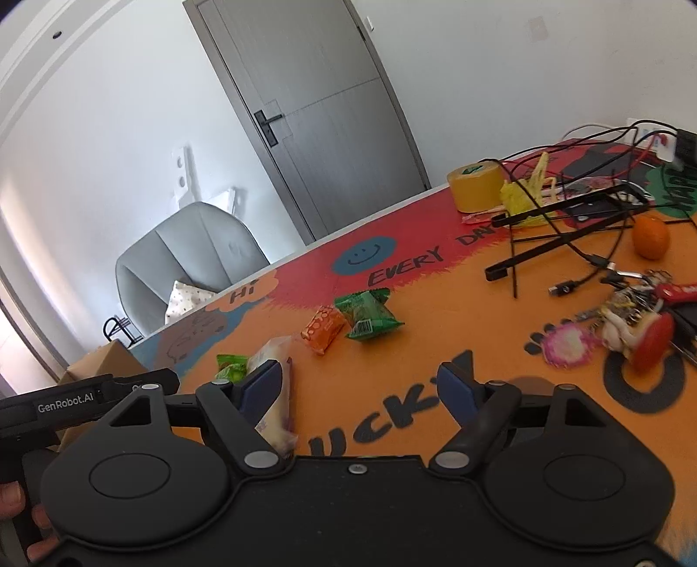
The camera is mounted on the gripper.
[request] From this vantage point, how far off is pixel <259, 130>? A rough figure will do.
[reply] Approximately 65 inches.
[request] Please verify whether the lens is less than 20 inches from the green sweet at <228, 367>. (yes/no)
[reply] Yes.
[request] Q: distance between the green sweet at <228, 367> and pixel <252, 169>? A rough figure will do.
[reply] Approximately 68 inches.
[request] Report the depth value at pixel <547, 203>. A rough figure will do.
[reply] Approximately 13 inches.
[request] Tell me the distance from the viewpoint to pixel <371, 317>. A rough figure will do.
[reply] Approximately 11 inches.
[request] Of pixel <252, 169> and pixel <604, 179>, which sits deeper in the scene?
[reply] Pixel <252, 169>.
